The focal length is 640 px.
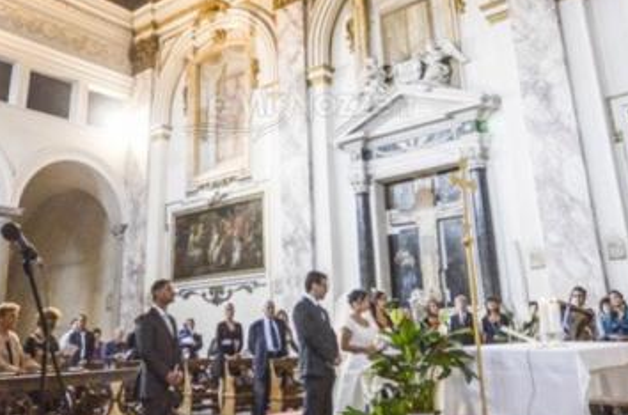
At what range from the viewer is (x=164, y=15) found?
47.3 ft

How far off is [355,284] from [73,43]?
8382mm

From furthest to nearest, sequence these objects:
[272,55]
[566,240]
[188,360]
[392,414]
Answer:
1. [272,55]
2. [188,360]
3. [566,240]
4. [392,414]

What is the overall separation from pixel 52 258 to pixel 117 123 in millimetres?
4335

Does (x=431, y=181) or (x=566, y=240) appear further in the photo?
(x=431, y=181)

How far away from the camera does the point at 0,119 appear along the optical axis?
12110 millimetres

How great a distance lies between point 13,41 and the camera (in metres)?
12.4

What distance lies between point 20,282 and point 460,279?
39.8 feet

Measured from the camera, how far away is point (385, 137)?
1059 centimetres

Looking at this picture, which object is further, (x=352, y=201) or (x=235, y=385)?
(x=352, y=201)

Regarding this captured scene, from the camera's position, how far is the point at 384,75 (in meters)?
10.7

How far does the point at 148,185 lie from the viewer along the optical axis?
45.7 feet

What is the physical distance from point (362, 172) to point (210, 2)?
562 centimetres

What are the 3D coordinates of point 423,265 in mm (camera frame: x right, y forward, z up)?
(1708, 10333, -853)

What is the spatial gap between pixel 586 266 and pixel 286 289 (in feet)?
16.1

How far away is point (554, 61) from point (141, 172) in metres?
9.10

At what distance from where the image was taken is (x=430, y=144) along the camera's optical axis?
394 inches

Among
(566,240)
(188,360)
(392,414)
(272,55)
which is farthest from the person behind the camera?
(272,55)

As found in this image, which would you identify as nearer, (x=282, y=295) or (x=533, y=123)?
(x=533, y=123)

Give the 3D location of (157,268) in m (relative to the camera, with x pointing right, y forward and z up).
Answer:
(-3.25, 13.40, -1.20)

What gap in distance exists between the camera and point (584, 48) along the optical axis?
8.54m

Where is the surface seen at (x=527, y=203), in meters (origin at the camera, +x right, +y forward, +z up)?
(2.93, 8.93, 0.10)

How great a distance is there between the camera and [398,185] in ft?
35.2
